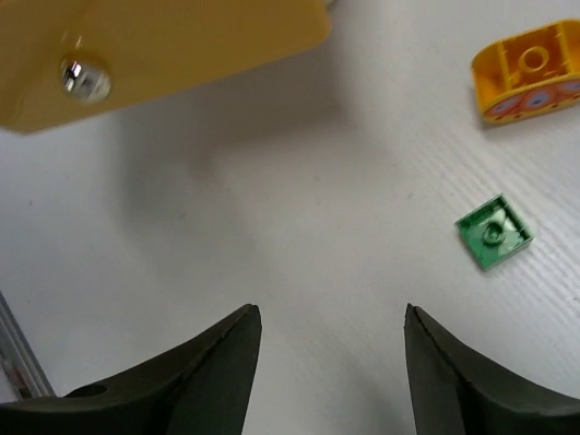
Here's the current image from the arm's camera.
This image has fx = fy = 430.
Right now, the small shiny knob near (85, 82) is 164 millimeters from the gripper tips.
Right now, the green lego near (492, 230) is 141 millimeters from the gripper tips.
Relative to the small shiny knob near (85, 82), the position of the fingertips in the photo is lower.
